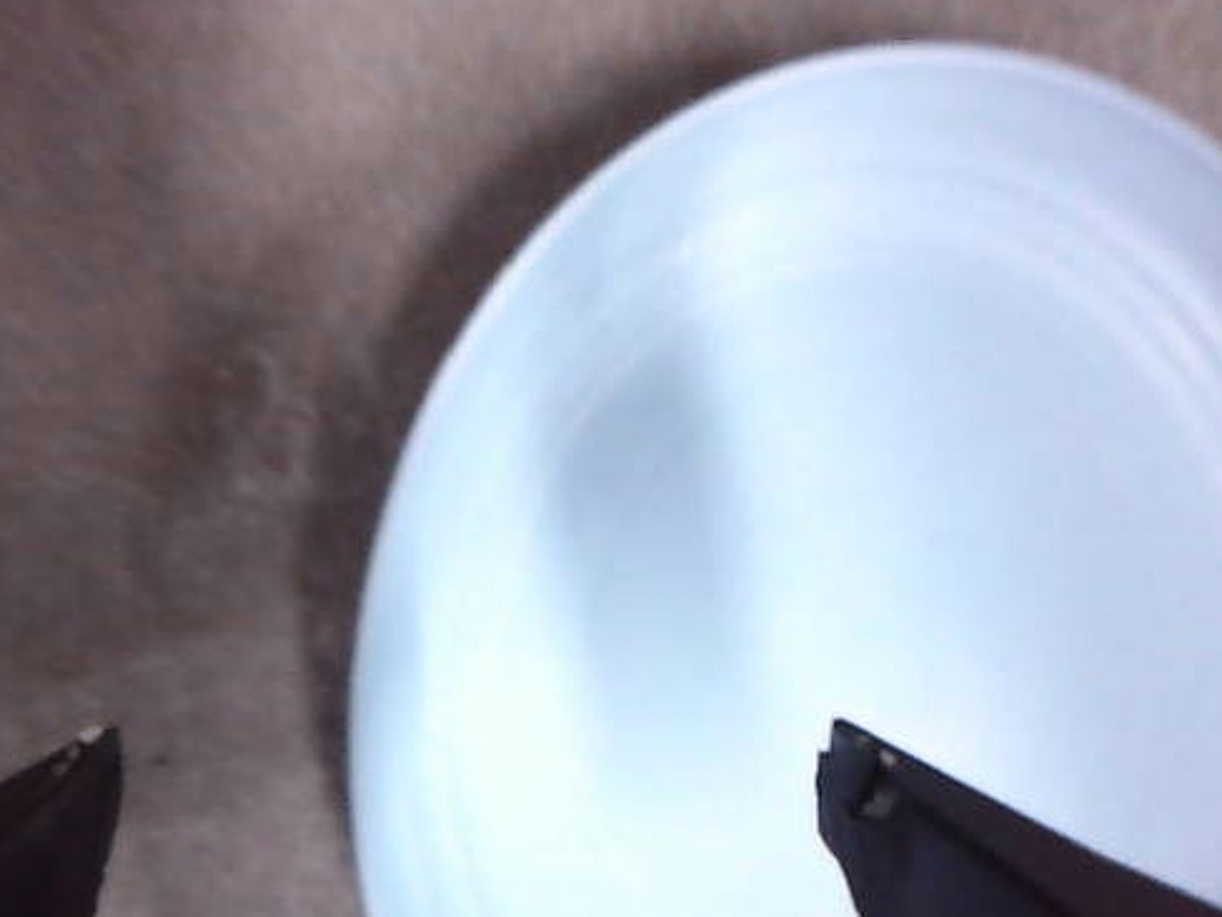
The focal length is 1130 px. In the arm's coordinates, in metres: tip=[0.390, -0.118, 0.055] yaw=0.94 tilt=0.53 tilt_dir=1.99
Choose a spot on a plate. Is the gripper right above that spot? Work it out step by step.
Plate: at (850, 412)
Where the gripper would land: (427, 748)
Gap right in the image ≈ 0.075 m
Gap up in the image ≈ 0.051 m
Image right, in the arm's axes = (cos(yaw), sin(yaw)) = (cos(0.94), sin(0.94)) = (0.590, 0.808)
Image up, in the arm's axes = (-sin(yaw), cos(yaw)) = (-0.808, 0.590)
Move = gap right * image right + gap up * image up = 0.075 * (0.590, 0.808) + 0.051 * (-0.808, 0.590) = (0.003, 0.091) m
New position = tip + move = (0.390, -0.118) + (0.003, 0.091) = (0.393, -0.027) m
Length of the move = sqrt(0.003^2 + 0.091^2) = 0.091 m
Lined up (within 0.02 m)? 0.091 >= 0.02, so no
